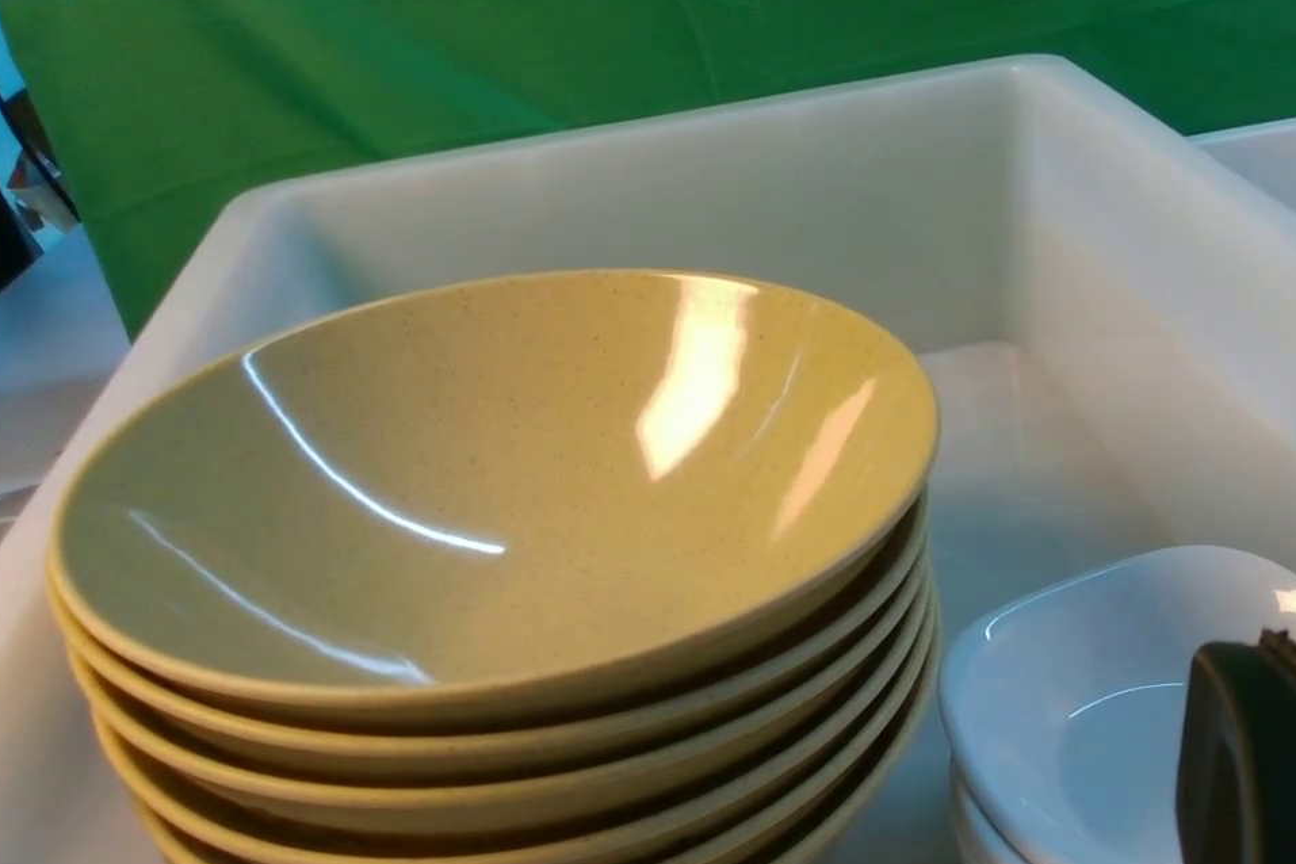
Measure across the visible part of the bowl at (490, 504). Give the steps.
Actual size ≈ 20.5 cm
Edge pixels: (51, 579), (938, 431)
Size in pixels = sqrt((938 - 51)^2 + (579 - 431)^2) = 899 px
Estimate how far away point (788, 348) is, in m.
0.394
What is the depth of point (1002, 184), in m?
0.626
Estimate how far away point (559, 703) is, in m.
0.240
